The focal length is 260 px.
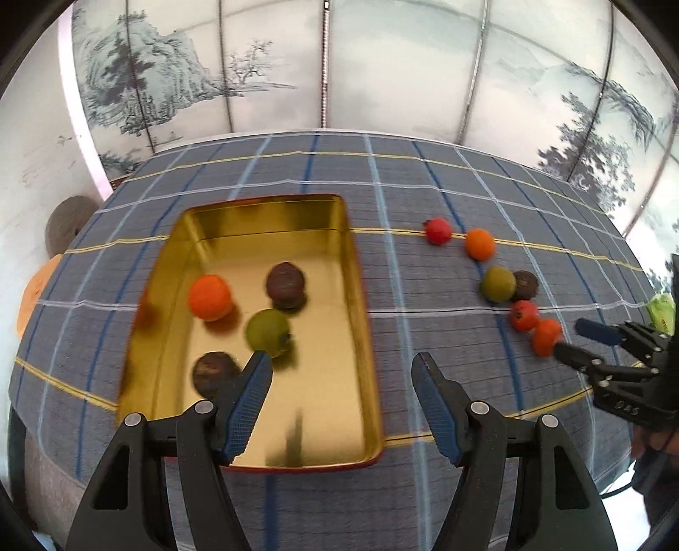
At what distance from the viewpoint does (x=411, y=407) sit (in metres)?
0.177

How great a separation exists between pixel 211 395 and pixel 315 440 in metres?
0.080

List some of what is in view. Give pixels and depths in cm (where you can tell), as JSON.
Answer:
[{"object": "green fruit", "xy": [268, 333], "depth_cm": 17.7}, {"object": "painted folding screen", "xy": [340, 64], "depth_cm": 60.4}, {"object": "orange fruit", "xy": [210, 297], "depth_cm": 19.4}, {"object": "gold-lined red toffee tin", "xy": [361, 339]}]

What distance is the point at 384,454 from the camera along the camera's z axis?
0.508 feet

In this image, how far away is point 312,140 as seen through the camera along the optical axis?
0.465 meters

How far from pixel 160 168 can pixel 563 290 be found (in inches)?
29.59

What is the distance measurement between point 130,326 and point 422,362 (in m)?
0.272

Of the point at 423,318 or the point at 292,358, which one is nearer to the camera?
the point at 292,358

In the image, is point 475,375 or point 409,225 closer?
point 475,375

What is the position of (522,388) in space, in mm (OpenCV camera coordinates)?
(164, 93, 180)

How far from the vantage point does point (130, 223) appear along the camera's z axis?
305mm

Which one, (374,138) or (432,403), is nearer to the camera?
(432,403)

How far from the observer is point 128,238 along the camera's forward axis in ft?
0.927

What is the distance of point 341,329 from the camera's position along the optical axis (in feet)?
0.712

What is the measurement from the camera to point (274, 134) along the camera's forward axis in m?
0.494

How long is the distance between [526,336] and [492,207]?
0.230m

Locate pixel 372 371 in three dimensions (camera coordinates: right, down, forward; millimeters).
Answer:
(19, 49, 144)

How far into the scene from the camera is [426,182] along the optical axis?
376 millimetres
